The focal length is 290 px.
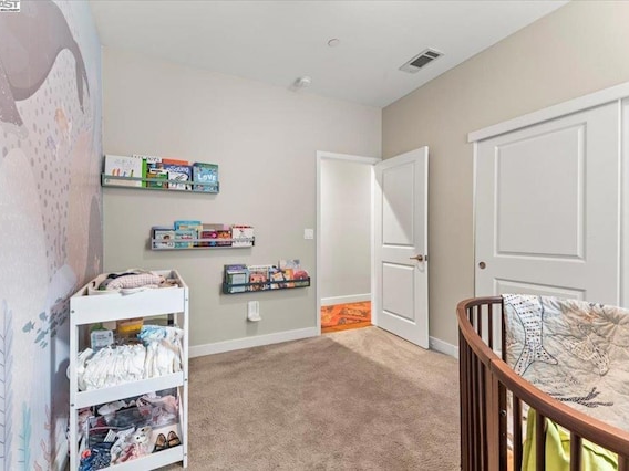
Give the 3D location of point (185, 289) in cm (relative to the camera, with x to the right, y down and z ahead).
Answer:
(-62, 26, 137)

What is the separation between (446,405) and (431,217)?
167 centimetres

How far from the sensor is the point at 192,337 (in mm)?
2563

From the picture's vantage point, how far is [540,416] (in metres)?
0.61

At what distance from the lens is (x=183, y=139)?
2.56m

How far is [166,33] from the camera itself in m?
2.15

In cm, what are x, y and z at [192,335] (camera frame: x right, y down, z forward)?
(-111, 90, 257)

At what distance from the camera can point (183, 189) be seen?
249 centimetres

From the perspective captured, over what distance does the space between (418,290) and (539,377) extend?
5.94 ft

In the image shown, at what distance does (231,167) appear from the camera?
2759mm

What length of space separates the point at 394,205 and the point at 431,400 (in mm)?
1931

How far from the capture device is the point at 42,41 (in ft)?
3.73

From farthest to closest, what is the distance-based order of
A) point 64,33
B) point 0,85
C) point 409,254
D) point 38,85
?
point 409,254
point 64,33
point 38,85
point 0,85

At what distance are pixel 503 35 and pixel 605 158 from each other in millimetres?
1192

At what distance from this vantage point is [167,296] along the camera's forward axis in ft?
4.37

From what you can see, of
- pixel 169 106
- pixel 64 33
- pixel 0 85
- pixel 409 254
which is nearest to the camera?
pixel 0 85

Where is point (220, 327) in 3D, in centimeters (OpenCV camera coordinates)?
(-89, 87, 270)

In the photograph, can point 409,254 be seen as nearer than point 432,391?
No

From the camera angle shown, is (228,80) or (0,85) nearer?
(0,85)

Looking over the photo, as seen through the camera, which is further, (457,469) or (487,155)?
(487,155)

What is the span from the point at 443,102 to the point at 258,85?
5.88 ft

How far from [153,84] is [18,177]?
1.89 metres

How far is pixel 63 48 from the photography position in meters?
1.37
